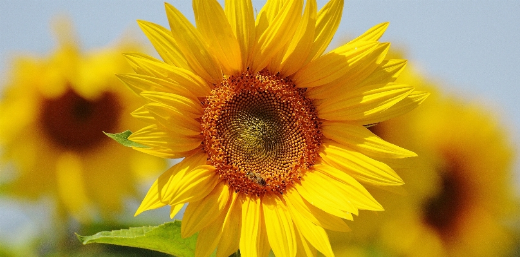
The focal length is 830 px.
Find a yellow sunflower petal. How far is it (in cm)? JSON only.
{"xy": [362, 101], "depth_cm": 56.9}
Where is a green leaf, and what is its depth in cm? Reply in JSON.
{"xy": [124, 139], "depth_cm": 55.0}
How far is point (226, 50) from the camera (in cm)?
55.7
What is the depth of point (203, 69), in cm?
56.2
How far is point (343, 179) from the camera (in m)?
0.57
